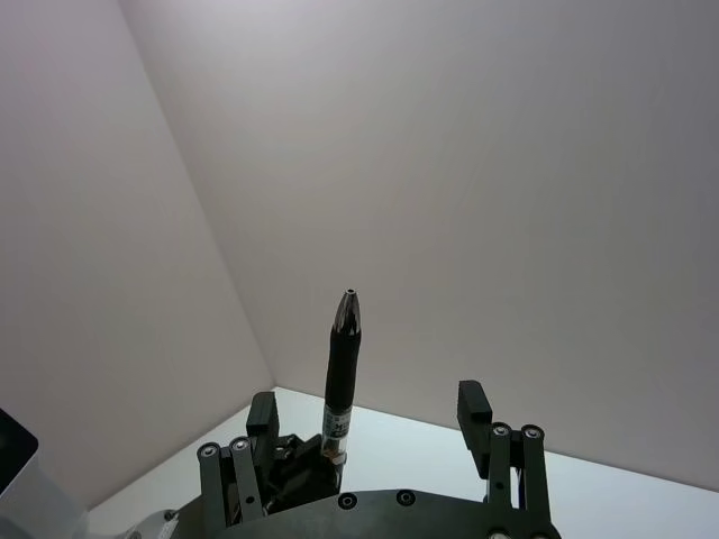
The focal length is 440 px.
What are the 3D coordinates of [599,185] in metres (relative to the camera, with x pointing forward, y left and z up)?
(0.401, -0.220, 0.077)

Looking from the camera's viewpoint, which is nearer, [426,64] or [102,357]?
[426,64]

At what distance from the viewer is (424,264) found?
0.585 metres

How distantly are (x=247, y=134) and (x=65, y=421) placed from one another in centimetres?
59.4

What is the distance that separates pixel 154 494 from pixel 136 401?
174 millimetres

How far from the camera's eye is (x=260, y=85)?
661 millimetres

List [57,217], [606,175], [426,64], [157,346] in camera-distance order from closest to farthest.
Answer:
[606,175], [426,64], [57,217], [157,346]

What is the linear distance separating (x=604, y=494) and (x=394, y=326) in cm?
33.2

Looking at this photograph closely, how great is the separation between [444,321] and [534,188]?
8.96 inches

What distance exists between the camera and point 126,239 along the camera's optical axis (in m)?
0.828

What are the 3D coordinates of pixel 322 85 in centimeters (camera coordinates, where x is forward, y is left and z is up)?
(57.8, 4.6, 24.1)

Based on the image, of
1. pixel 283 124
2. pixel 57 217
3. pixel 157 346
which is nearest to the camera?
pixel 283 124

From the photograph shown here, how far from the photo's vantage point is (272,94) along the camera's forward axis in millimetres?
650

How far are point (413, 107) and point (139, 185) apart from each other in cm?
59.0

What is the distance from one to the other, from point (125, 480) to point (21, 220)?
51.6cm

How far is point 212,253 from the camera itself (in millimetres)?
954

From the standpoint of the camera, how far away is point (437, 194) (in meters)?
0.526

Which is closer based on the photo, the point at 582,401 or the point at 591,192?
the point at 591,192

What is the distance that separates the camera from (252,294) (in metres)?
0.951

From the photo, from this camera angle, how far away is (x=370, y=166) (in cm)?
58.0

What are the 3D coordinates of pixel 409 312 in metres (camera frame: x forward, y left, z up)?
(0.641, -0.075, -0.062)

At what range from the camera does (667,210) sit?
14.66 inches
